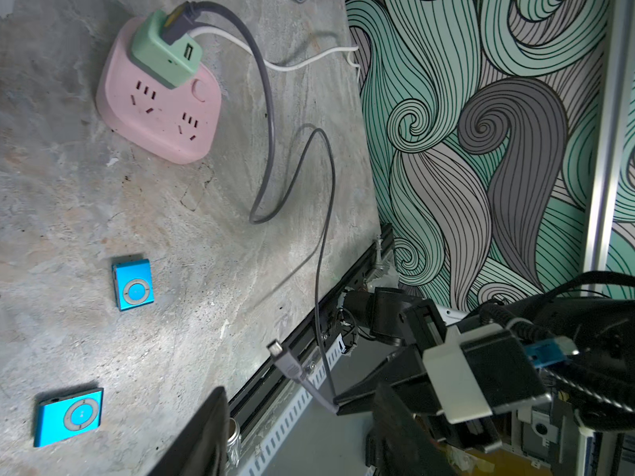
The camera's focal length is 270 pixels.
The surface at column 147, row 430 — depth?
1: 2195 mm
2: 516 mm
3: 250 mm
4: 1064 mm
3
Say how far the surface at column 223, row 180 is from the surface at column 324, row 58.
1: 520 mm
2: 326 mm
2
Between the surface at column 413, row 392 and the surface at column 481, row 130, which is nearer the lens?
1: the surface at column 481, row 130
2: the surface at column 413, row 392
2
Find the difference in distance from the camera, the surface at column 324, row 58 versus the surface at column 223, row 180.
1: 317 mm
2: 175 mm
2
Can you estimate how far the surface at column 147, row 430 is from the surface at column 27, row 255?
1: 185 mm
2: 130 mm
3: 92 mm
1
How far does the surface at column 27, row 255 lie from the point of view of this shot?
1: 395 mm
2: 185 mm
2
